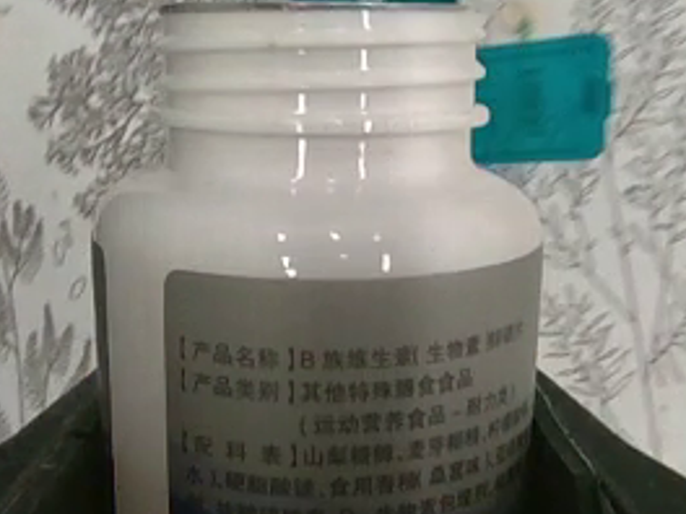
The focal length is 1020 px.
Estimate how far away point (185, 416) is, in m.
0.098
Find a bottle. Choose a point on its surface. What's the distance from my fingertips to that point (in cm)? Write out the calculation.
Where the fingertips would meet: at (321, 384), depth ≈ 14.9 cm
Bottle: at (315, 286), depth ≈ 9.2 cm
Forward = object depth − fingertip depth = 9.2 − 14.9 = -5.7 cm
Right of the fingertips ≈ 0.0 cm
Down from the fingertips ≈ -1.6 cm
Distance = √(forward² + right² + down²) = √((-5.7)² + 0.0² + (-1.6)²) = 5.9 cm
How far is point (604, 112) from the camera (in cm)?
21.6
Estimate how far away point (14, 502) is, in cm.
9.2
